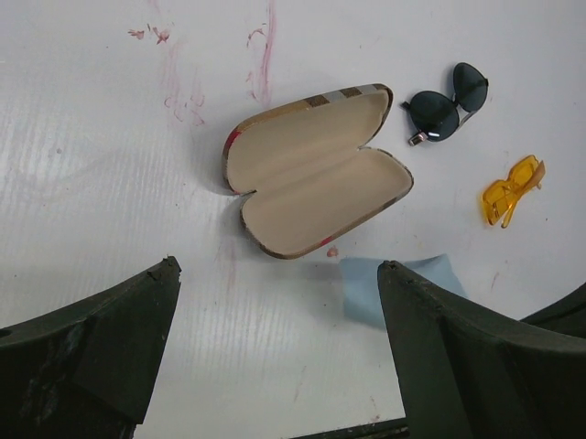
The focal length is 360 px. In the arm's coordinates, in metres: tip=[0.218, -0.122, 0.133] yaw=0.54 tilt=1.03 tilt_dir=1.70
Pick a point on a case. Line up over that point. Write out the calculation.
Case: pixel (306, 171)
Where the gripper would land: (191, 255)
Gap right in the picture ≈ 0.095 m
Gap up in the picture ≈ 0.067 m
Picture right, in the arm's axes = (cos(yaw), sin(yaw)) = (cos(0.54), sin(0.54)) = (0.858, 0.514)
Picture up, in the arm's axes = (-sin(yaw), cos(yaw)) = (-0.514, 0.858)
Move = gap right × picture right + gap up × picture up = 0.095 × (0.858, 0.514) + 0.067 × (-0.514, 0.858) = (0.047, 0.106) m
Target = tip + move = (0.218, -0.122) + (0.047, 0.106) = (0.265, -0.016) m
Distance to move = √(0.047² + 0.106²) = 0.116 m
Lined up to begin with (within 0.02 m)? 0.116 ≥ 0.02, so no
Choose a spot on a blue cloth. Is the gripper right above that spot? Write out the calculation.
Blue cloth: pixel (363, 308)
Where the gripper would land: (191, 255)
Gap right in the picture ≈ 0.162 m
Gap up in the picture ≈ -0.055 m
Picture right, in the arm's axes = (cos(yaw), sin(yaw)) = (cos(0.54), sin(0.54)) = (0.858, 0.514)
Picture up, in the arm's axes = (-sin(yaw), cos(yaw)) = (-0.514, 0.858)
Move = gap right × picture right + gap up × picture up = 0.162 × (0.858, 0.514) + (-0.055) × (-0.514, 0.858) = (0.167, 0.036) m
Target = tip + move = (0.218, -0.122) + (0.167, 0.036) = (0.385, -0.086) m
Distance to move = √(0.167² + 0.036²) = 0.171 m
Lined up (within 0.02 m)? 0.171 ≥ 0.02, so no
